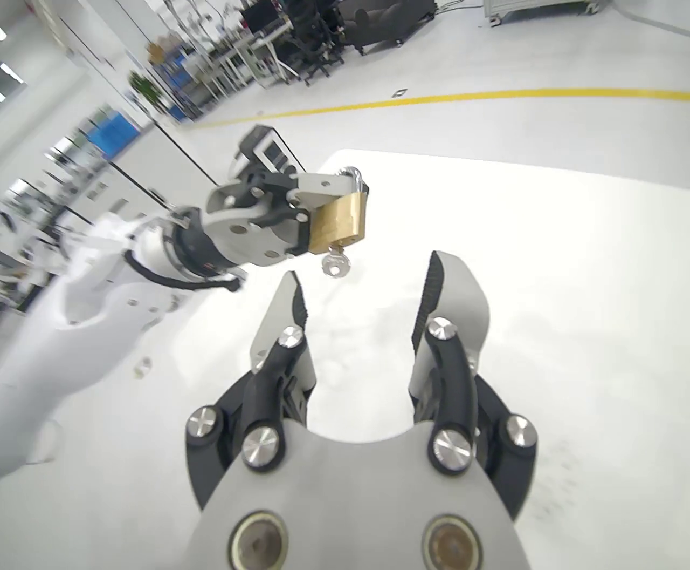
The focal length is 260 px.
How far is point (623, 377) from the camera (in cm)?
20.2
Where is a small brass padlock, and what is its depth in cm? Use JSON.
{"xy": [340, 223], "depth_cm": 17.3}
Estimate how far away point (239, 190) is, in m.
0.185
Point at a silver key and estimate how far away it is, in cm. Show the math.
Position in the image: (335, 263)
Edge pixels: (321, 263), (350, 263)
Size in pixels = 350 - 321 = 29 px
Physical size: about 2.2 cm
Depth = focal length * physical size / size in pixels = 260 * 2.2 / 29 = 19.7 cm
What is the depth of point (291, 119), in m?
3.248
